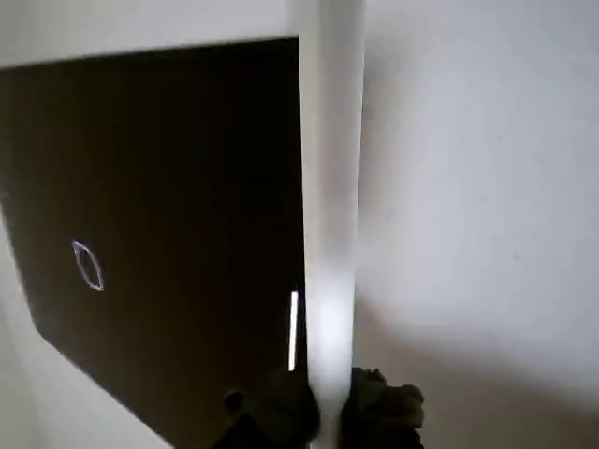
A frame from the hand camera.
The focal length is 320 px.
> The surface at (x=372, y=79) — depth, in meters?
I'd estimate 0.103 meters.
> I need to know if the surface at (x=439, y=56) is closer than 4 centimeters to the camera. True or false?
False.
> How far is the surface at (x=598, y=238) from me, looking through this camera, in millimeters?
It's roughly 83 millimeters from the lens.
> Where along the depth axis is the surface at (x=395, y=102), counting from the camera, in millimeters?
It's about 101 millimeters away.
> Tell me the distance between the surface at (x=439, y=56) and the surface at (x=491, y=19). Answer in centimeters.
Roughly 1.4 centimeters.
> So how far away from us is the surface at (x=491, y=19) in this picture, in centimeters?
Roughly 8.2 centimeters from the viewpoint.
